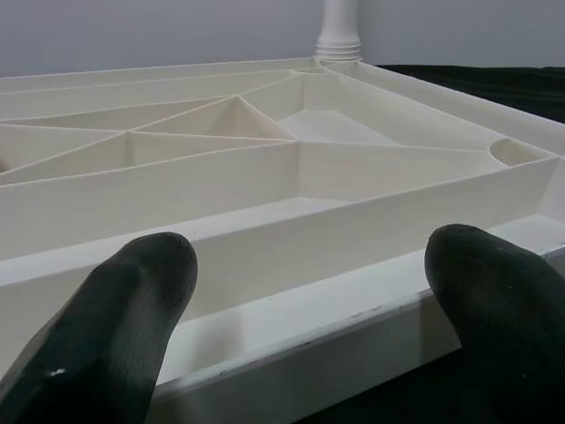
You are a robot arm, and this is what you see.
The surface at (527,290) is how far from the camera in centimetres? 6.7
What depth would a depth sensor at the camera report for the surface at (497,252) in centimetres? 7.9
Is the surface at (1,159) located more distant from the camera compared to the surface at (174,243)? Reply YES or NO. YES
